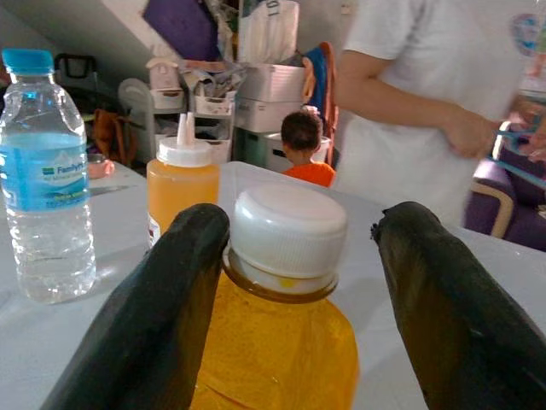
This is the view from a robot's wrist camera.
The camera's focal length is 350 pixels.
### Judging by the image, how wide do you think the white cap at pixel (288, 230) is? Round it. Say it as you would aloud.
three centimetres

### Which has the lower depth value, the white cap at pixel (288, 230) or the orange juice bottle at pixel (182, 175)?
the white cap

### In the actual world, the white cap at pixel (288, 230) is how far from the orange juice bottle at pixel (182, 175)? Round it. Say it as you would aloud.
eighteen centimetres

